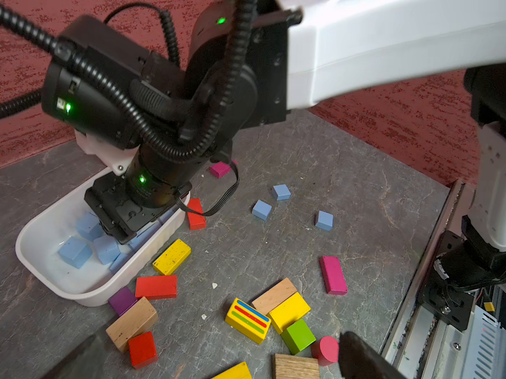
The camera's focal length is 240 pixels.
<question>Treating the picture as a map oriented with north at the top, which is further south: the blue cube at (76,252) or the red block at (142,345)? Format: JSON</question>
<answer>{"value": "the red block"}</answer>
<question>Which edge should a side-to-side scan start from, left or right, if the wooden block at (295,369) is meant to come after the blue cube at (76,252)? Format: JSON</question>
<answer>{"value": "left"}</answer>
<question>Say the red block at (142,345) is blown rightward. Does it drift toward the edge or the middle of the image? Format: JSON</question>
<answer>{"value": "the middle"}</answer>
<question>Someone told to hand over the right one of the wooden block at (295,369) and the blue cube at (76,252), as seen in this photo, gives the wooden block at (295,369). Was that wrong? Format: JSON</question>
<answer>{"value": "no"}</answer>
